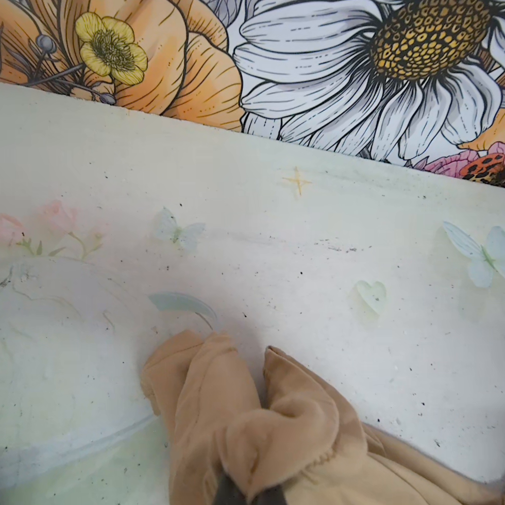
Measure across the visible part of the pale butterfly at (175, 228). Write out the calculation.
True span ≈ 3.9 cm
Edge pixels: (156, 220), (198, 239)
Span in pixels = √((198 - 156)² + (239 - 220)²) = 46 px
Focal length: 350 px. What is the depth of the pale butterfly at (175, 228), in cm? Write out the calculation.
Distance from the camera = focal length · true span / span in pixels = 350 · 3.9 / 46 = 29.7 cm
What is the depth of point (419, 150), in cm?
44.5
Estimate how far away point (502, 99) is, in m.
0.386
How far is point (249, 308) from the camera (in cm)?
29.6
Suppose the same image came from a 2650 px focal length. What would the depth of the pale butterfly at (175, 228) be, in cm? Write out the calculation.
Distance from the camera = focal length · true span / span in pixels = 2650 · 3.9 / 46 = 224.7 cm
